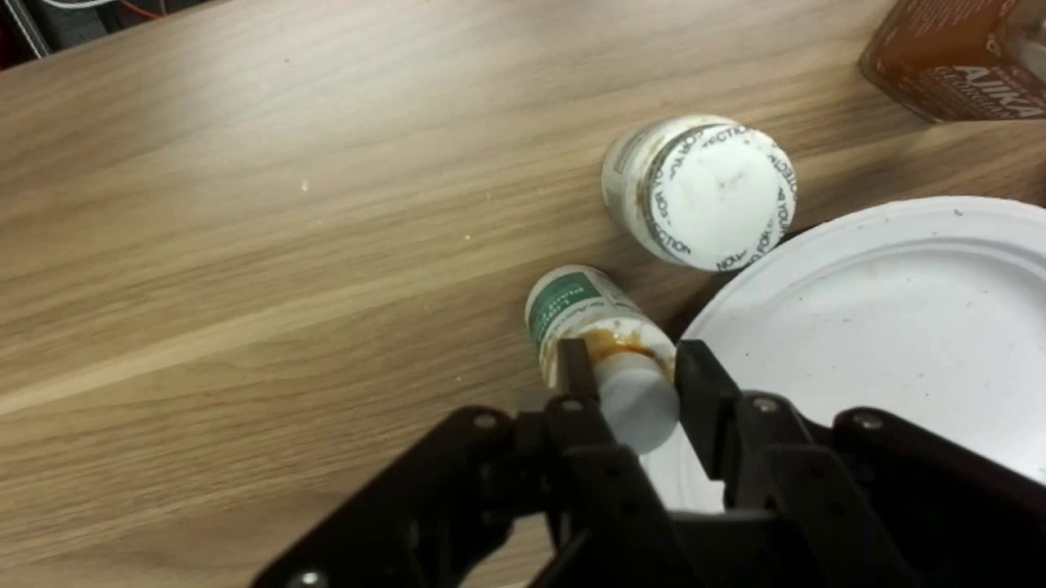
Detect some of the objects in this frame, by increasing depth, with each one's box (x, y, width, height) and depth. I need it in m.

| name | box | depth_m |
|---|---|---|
| white jar | [601, 115, 196, 156] | 0.160 |
| brown bottle | [860, 0, 186, 121] | 0.187 |
| white paper plate | [641, 197, 405, 315] | 0.253 |

